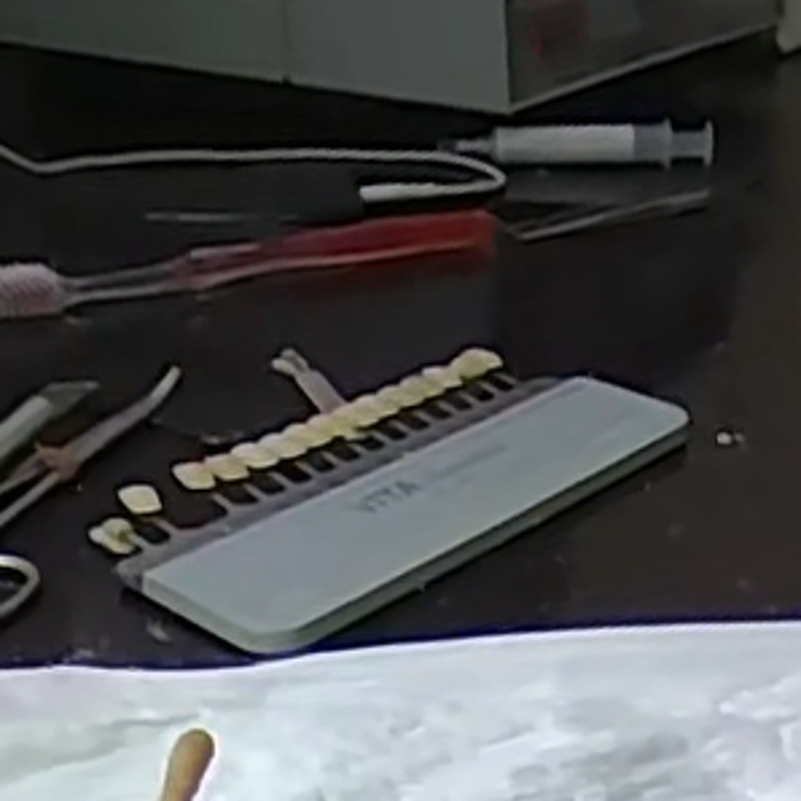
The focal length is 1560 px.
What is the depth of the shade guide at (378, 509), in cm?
36.8
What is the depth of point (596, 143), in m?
0.721
